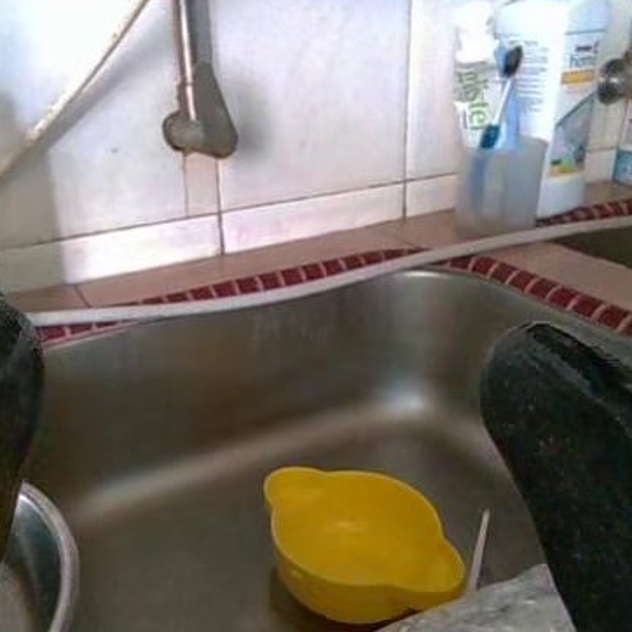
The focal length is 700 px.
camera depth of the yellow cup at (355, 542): 44.9 cm
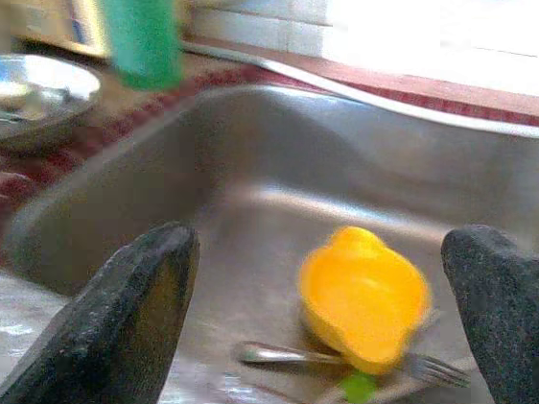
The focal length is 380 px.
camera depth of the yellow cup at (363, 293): 33.7 cm
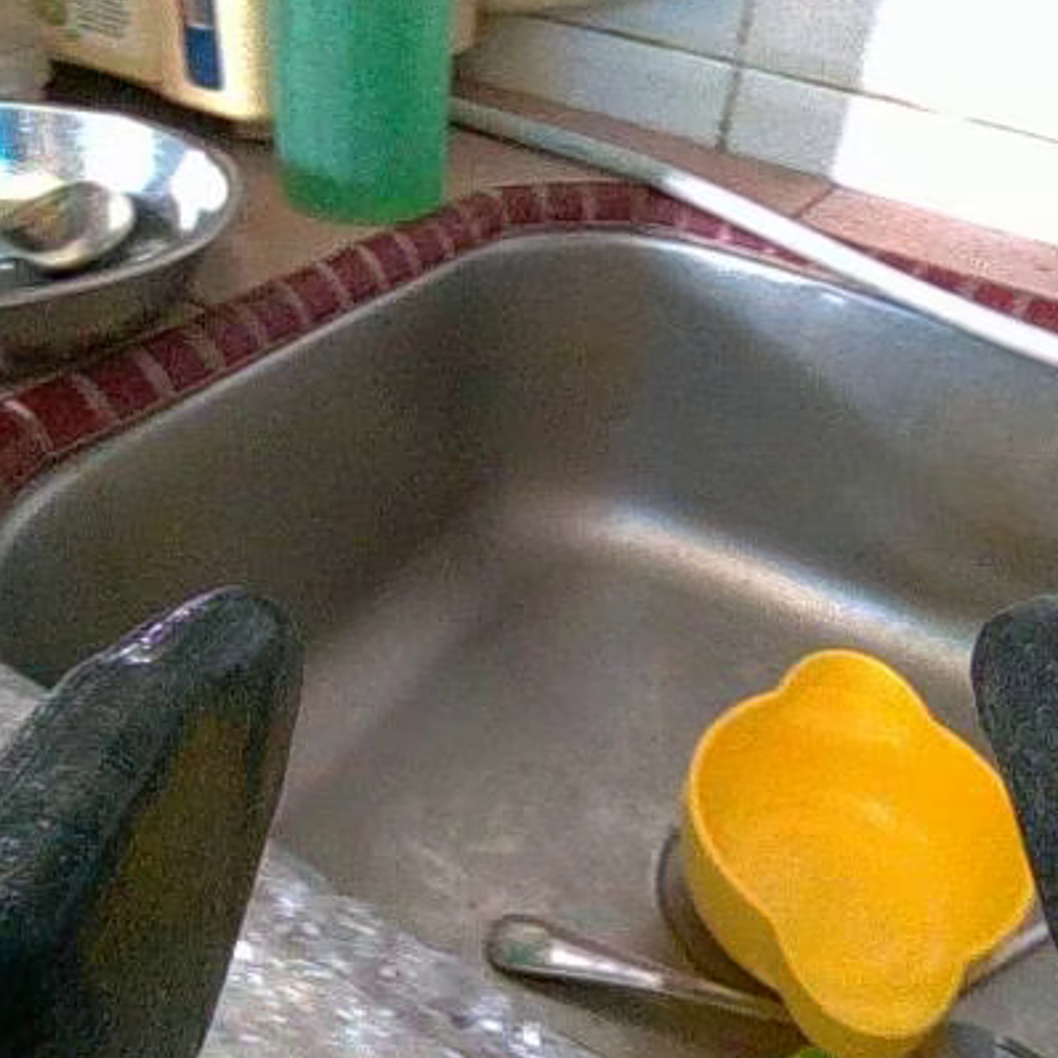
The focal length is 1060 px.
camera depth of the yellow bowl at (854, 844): 34.3 cm
